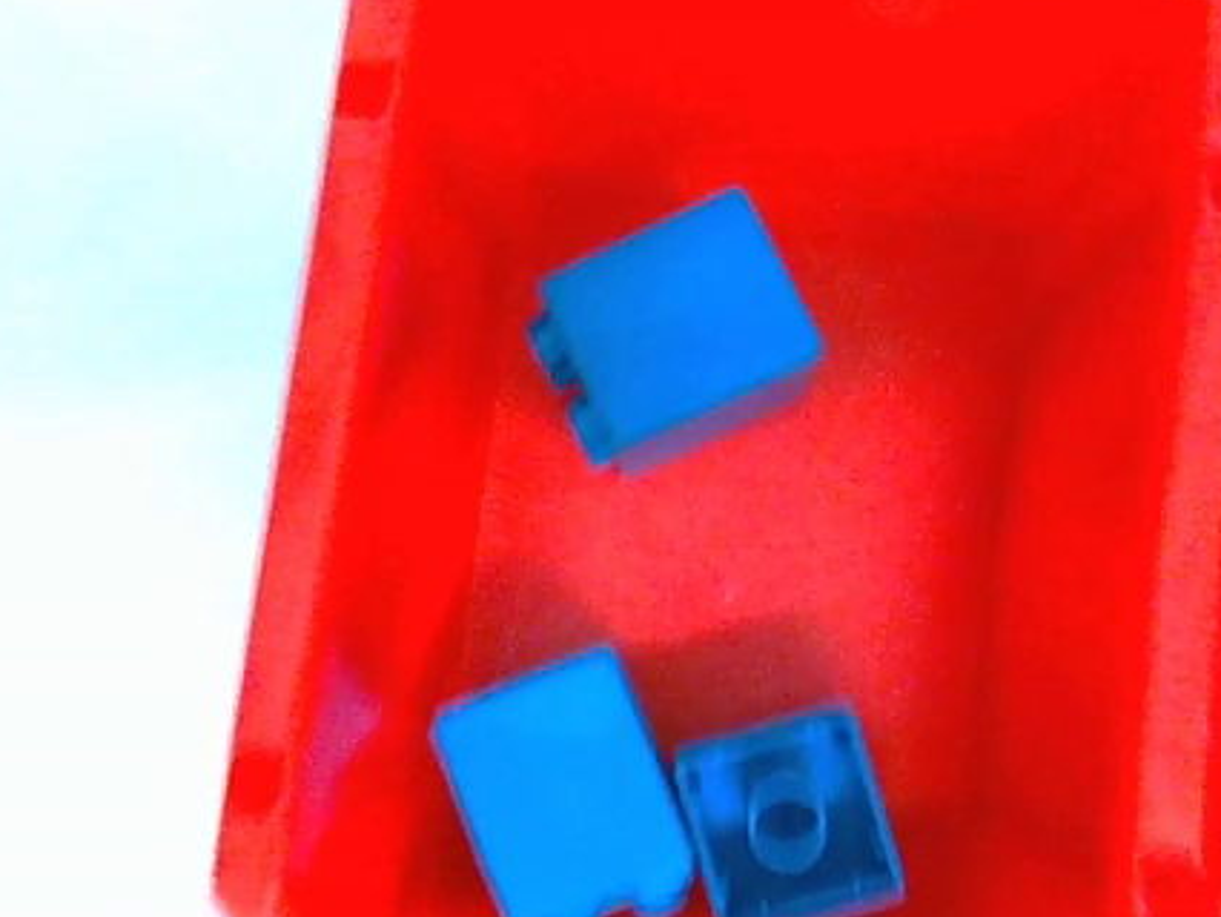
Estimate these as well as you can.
> The arm nudges the blue brick @ (781, 795) directly toward the blue lego @ (551, 766). In which image direction does the blue brick @ (781, 795) move, right or left?
1: left
2: right
1
> From the viewpoint of someone standing in front of the camera but facing toward the lens, on which side, left or right, does the blue brick @ (781, 795) sit relative to the blue lego @ (551, 766)?
1: left
2: right
1
